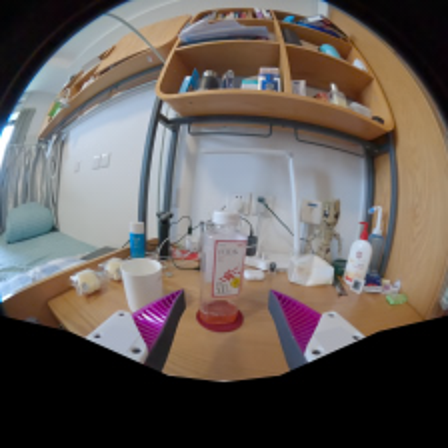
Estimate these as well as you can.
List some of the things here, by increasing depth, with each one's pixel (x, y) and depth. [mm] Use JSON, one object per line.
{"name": "white cup", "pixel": [143, 279], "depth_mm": 243}
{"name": "clear plastic bottle", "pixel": [223, 259], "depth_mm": 249}
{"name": "red round coaster", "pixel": [239, 321], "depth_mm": 279}
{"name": "white lotion bottle", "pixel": [357, 267], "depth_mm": 385}
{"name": "white tissue pack", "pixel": [305, 269], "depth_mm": 433}
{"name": "blue spray can", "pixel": [137, 229], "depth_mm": 442}
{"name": "beige figurine", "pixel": [325, 233], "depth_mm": 495}
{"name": "white power adapter", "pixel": [191, 243], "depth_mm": 627}

